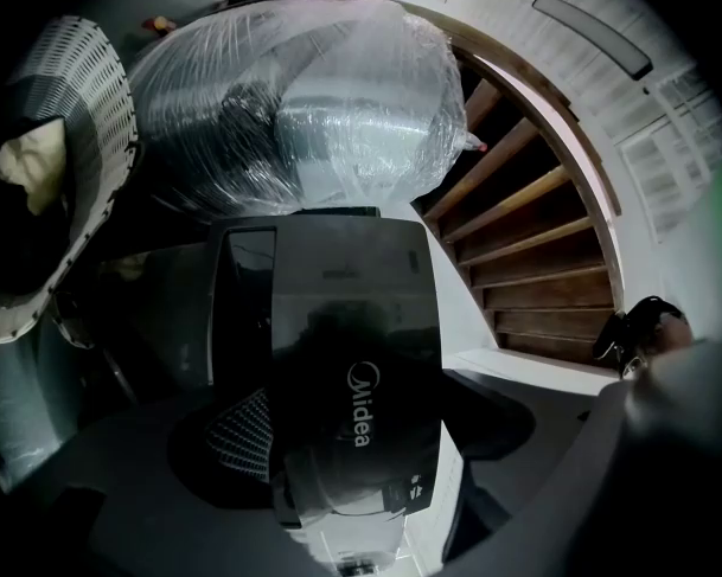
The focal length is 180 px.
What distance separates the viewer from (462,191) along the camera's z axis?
3.688ft

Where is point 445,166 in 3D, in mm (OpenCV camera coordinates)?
(217, -315, 381)

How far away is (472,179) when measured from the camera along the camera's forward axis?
980 mm

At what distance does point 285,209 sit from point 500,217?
4.436 ft

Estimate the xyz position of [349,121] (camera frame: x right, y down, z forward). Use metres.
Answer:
(-0.023, -0.320, 0.265)

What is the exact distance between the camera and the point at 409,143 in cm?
31.6

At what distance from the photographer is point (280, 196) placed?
474 mm

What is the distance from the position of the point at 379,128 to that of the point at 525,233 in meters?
1.136

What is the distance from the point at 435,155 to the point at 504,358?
1.913 meters

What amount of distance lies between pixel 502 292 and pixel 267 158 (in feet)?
6.052

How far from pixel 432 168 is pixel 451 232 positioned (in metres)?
1.214

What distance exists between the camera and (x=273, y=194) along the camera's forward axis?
0.455 meters

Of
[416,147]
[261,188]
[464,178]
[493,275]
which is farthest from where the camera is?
[493,275]

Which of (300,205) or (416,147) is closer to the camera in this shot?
(416,147)

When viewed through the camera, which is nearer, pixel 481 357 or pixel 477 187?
pixel 477 187

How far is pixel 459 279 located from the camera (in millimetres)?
1607

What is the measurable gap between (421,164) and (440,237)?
4.488 ft

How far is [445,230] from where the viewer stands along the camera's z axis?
59.61 inches

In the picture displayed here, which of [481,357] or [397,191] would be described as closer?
[397,191]

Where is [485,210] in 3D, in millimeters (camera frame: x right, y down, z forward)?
(847, -530, 1011)

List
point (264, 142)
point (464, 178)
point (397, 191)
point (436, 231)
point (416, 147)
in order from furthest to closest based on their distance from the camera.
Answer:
point (436, 231)
point (464, 178)
point (397, 191)
point (416, 147)
point (264, 142)

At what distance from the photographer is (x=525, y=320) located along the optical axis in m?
1.226

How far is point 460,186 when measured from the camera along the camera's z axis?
107.7 centimetres
